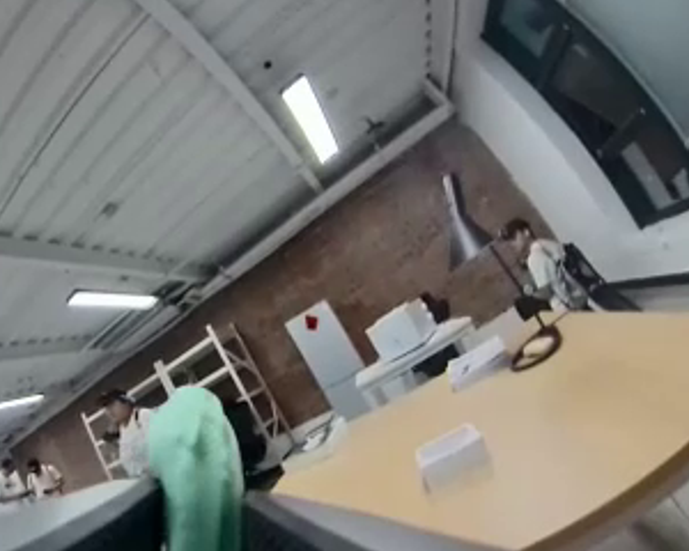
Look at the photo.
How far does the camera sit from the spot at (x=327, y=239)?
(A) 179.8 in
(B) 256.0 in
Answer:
(A)
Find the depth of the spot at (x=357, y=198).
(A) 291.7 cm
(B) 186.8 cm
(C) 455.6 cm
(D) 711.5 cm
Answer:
(C)
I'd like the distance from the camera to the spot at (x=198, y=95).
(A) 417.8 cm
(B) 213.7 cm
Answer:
(B)
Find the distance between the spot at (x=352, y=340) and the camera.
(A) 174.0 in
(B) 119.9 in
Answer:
(A)
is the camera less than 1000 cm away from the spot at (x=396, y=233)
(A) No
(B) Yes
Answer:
(B)
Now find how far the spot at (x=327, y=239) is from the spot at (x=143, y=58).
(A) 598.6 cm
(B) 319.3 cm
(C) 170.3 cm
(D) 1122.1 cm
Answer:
(B)
